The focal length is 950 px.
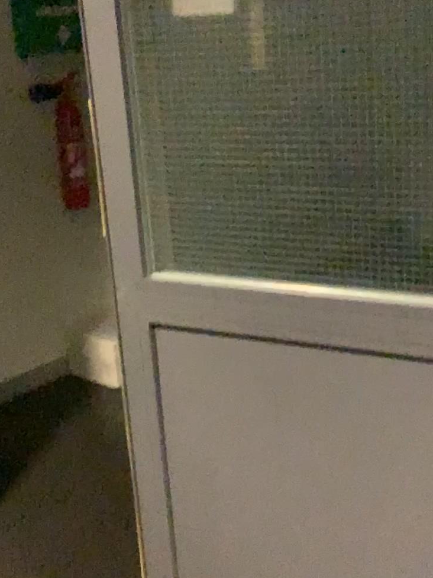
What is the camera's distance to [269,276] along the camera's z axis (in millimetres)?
1485

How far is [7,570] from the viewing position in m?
2.65

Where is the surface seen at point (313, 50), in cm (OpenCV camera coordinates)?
(14, -34, 133)

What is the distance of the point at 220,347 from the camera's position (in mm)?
1546

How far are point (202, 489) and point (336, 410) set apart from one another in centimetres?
32

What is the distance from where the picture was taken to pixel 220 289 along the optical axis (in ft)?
4.96

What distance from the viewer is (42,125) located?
147 inches

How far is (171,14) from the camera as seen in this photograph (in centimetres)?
142

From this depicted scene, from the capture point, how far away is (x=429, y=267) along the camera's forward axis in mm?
1358

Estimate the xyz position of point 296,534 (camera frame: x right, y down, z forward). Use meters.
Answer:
(0.13, 0.41, 1.58)

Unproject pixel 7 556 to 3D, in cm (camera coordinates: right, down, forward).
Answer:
(-59, 76, 272)

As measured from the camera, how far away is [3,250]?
3663mm

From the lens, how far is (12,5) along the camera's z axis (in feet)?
11.5
